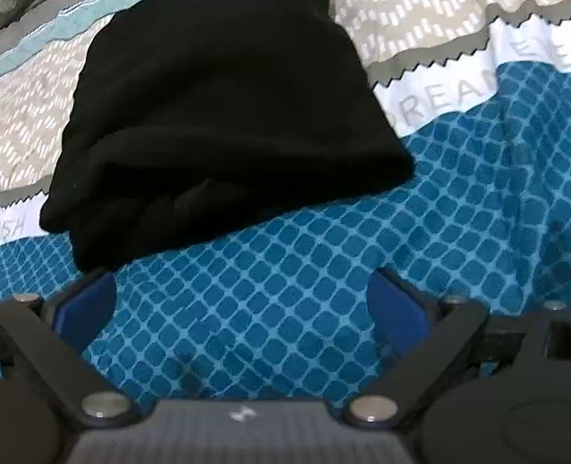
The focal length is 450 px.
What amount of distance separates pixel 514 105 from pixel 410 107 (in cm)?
6.8

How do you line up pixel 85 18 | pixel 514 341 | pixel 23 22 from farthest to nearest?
pixel 23 22, pixel 85 18, pixel 514 341

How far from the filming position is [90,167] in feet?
0.733

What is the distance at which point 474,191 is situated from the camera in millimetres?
206

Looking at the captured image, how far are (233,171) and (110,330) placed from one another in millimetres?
109

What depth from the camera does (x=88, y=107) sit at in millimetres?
261

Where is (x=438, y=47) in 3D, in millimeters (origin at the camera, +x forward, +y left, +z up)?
(257, -98, 111)

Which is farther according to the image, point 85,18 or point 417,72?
point 85,18

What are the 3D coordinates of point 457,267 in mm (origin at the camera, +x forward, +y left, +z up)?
(189, -75, -17)

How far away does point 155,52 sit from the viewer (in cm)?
25.0

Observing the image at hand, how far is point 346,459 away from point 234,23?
231 millimetres

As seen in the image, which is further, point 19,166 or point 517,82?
point 19,166

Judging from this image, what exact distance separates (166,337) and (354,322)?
3.53 inches

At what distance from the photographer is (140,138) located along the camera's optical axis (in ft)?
0.708

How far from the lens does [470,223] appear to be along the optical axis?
0.648 feet

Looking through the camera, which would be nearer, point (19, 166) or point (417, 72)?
point (417, 72)

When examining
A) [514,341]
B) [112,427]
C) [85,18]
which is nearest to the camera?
[112,427]

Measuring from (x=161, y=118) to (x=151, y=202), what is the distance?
4.7cm

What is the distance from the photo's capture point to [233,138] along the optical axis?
0.689ft

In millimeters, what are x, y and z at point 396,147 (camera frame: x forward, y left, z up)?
(211, -54, 39)

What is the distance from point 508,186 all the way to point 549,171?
0.021 meters

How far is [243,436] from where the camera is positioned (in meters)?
0.055

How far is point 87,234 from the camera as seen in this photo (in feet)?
0.801
